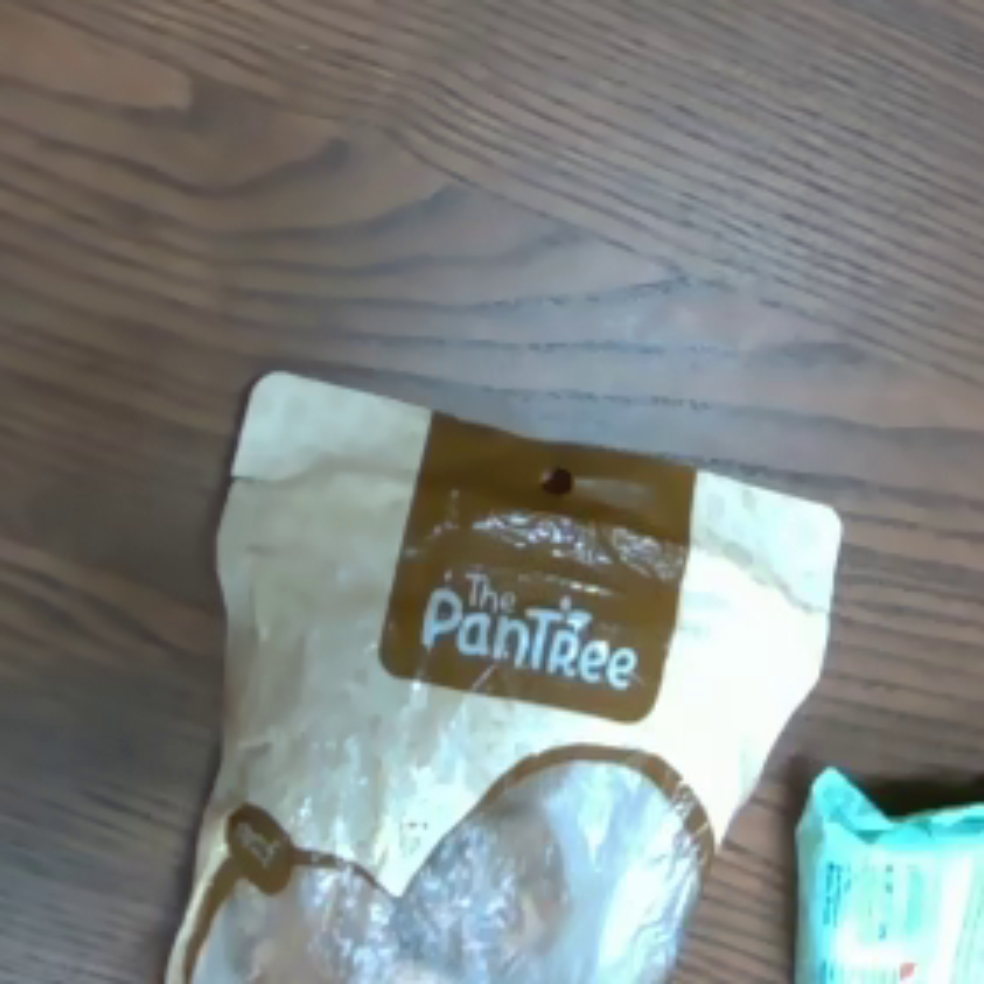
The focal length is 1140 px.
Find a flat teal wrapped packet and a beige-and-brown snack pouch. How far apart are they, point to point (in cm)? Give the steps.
Flat teal wrapped packet: pixel (933, 922), depth: about 29.0 cm
Beige-and-brown snack pouch: pixel (506, 751), depth: about 26.8 cm
Offset in the image plane: about 12.0 cm
Depth offset = 29.0 - 26.8 = 2.2 cm
Straight-line distance = sqrt(offset in the image plane^2 + depth offset^2) = sqrt(12.0^2 + 2.2^2) = 12.2 cm
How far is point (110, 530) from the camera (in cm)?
28.5
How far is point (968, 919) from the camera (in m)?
0.291
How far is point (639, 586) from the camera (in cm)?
27.7
